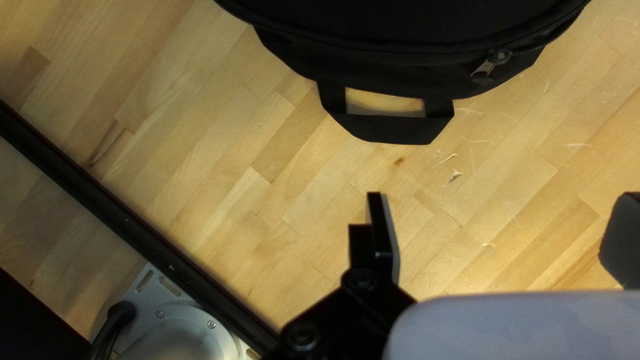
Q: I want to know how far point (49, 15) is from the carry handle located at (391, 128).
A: 35.5 centimetres
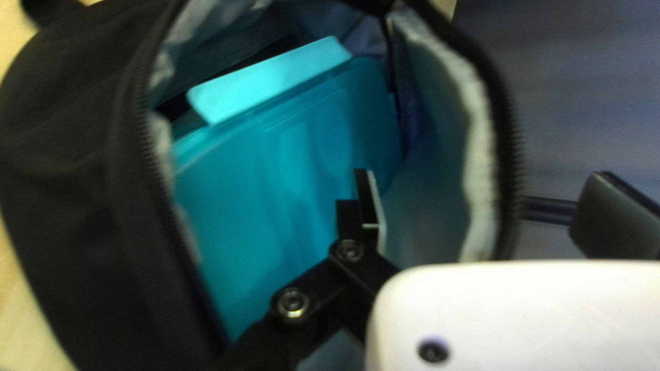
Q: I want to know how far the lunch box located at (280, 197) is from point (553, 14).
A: 74.8 centimetres
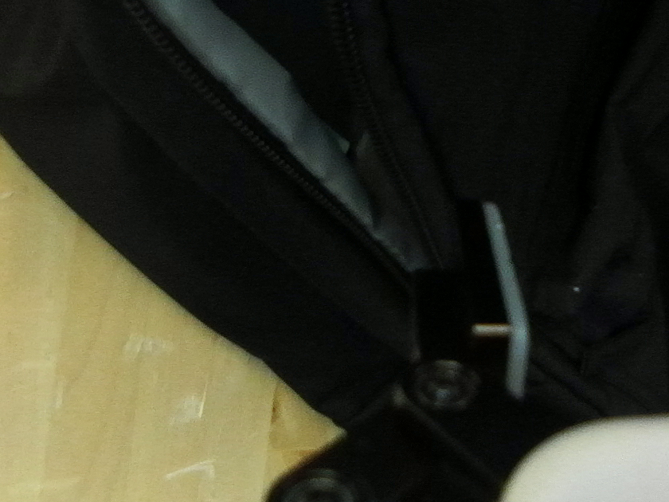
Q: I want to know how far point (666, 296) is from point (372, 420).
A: 29.3 centimetres
